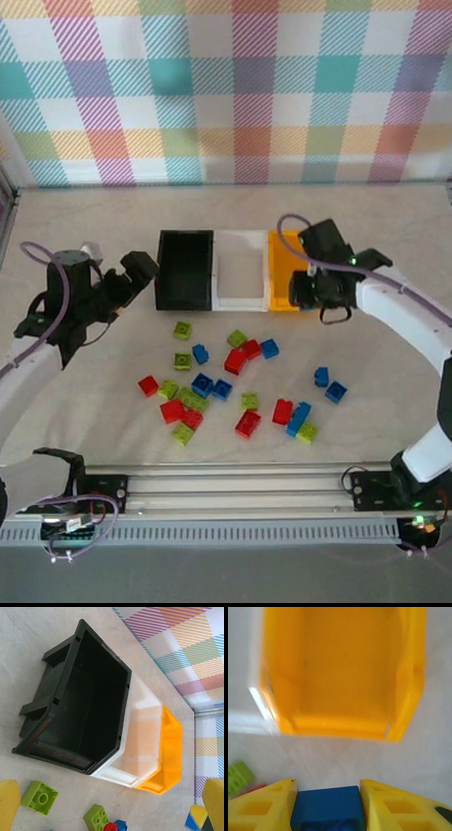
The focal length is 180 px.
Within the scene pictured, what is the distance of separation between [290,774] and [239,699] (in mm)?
113

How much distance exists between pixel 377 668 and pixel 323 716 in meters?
0.086

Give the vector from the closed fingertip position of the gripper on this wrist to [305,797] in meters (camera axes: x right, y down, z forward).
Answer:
(-0.009, 0.000, -0.011)

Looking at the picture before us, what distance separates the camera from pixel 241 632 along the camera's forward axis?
21.9cm

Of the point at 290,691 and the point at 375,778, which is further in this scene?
the point at 375,778

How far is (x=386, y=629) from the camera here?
0.204 meters

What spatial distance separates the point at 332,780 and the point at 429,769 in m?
0.107

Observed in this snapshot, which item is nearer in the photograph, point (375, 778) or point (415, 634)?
point (415, 634)

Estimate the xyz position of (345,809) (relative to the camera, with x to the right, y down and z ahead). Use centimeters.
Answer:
(0.2, 3.7, 7.5)

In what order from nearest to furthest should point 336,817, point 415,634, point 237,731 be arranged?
point 336,817, point 415,634, point 237,731

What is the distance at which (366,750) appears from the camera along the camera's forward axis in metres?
0.209

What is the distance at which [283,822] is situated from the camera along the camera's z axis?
6.3 centimetres

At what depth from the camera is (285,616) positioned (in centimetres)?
15.5

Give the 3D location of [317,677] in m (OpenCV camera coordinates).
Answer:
(-0.026, -0.047, 0.208)

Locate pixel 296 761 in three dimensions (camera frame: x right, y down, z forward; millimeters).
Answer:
(-53, 51, 217)

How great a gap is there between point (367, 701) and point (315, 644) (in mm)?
88

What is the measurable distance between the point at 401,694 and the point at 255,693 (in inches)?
4.57

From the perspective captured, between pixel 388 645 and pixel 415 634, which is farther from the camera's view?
pixel 388 645

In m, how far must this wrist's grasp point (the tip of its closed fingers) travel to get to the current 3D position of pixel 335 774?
0.124

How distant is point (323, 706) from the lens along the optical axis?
208mm

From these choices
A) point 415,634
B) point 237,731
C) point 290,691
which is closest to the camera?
point 415,634

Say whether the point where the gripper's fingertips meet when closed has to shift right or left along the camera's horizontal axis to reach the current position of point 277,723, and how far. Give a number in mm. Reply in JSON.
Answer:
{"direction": "left", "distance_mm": 54}

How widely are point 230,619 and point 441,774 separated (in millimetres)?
309

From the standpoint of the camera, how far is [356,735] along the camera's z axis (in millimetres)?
178

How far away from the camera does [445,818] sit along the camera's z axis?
59mm

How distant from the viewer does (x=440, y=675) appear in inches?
7.95

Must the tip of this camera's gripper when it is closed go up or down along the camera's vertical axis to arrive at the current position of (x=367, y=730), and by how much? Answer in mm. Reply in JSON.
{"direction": "up", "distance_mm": 25}
